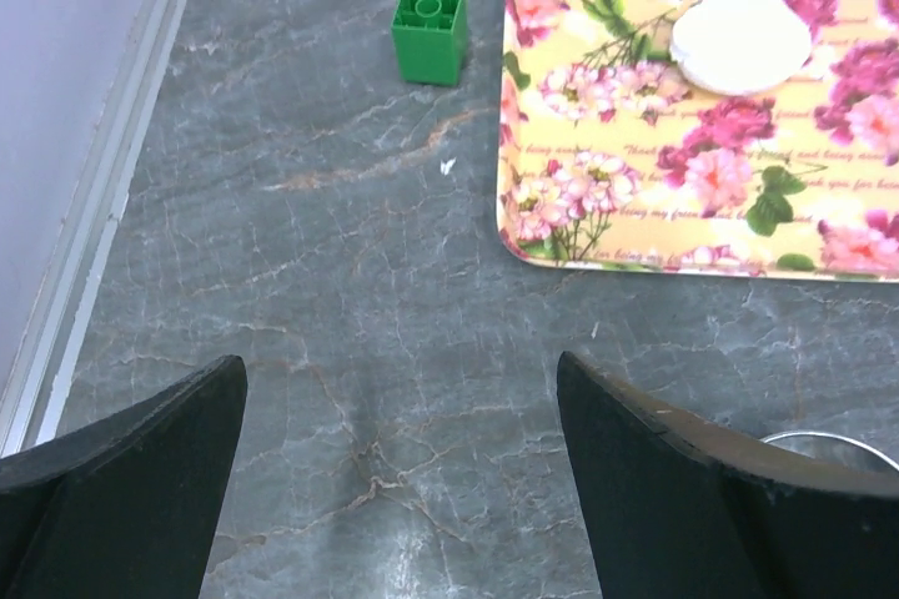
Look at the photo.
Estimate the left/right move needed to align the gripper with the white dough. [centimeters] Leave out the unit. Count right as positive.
17.0
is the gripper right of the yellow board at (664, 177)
no
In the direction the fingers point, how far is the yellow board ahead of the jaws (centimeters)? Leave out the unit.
13.1
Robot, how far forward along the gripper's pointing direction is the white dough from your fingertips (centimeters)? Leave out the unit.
18.5
